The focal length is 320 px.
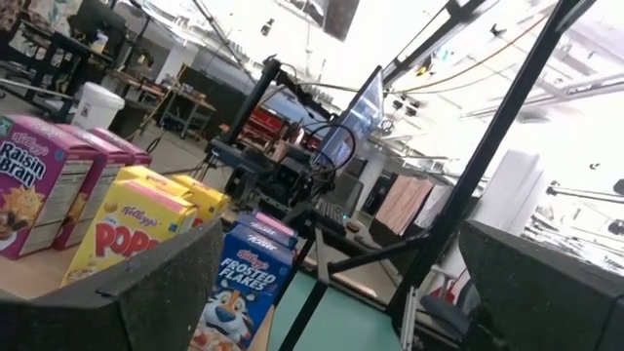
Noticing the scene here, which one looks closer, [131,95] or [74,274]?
[74,274]

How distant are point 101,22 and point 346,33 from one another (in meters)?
2.649

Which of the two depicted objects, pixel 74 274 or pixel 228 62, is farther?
pixel 228 62

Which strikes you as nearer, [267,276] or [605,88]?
[267,276]

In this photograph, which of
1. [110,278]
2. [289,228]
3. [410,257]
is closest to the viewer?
[110,278]

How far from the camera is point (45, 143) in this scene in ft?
0.931

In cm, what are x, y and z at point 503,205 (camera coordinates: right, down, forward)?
(207.7, 29.5, 345.1)

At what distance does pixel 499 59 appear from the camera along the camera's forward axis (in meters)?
3.127

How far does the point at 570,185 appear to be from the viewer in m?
3.396

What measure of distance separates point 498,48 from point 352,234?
289.3 centimetres

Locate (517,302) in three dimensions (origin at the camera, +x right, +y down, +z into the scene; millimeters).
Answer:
(52, 32, 80)

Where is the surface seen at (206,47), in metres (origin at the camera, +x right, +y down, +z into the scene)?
(-1.351, -1.630, 3.905)

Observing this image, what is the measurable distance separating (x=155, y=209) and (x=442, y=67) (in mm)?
3924

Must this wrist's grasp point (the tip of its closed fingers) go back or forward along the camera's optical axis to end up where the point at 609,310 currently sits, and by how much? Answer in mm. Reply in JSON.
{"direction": "back", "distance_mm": 51}

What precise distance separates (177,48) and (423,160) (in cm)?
340.4

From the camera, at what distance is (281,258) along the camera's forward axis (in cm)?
30.1

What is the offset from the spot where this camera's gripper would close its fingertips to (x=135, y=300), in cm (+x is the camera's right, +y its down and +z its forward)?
(-4.6, 0.5, -4.7)

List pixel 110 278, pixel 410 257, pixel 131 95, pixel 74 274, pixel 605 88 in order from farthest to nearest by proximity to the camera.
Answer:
pixel 131 95 → pixel 605 88 → pixel 410 257 → pixel 74 274 → pixel 110 278

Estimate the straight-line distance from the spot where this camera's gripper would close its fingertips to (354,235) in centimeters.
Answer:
103.9

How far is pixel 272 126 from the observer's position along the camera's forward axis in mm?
3913

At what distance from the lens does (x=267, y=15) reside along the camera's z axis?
3.867 m

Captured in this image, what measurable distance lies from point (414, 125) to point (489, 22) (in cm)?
147.2

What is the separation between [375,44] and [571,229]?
2.994 metres

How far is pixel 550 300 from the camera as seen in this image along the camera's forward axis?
0.071m

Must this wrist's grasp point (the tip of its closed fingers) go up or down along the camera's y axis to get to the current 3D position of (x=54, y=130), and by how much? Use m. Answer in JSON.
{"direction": "up", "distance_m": 0.066}

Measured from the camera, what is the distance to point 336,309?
0.662 meters

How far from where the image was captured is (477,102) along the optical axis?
381.8cm
